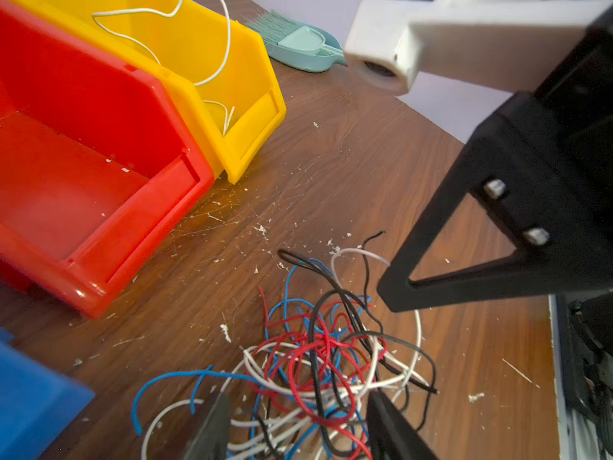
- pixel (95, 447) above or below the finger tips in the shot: below
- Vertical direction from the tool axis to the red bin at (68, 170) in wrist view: up
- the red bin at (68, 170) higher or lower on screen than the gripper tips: higher
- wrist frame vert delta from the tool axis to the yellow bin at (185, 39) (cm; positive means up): 14.8
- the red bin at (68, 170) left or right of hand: left
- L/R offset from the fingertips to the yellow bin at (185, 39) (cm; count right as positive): -10.9
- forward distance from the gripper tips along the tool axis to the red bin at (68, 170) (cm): 14.2
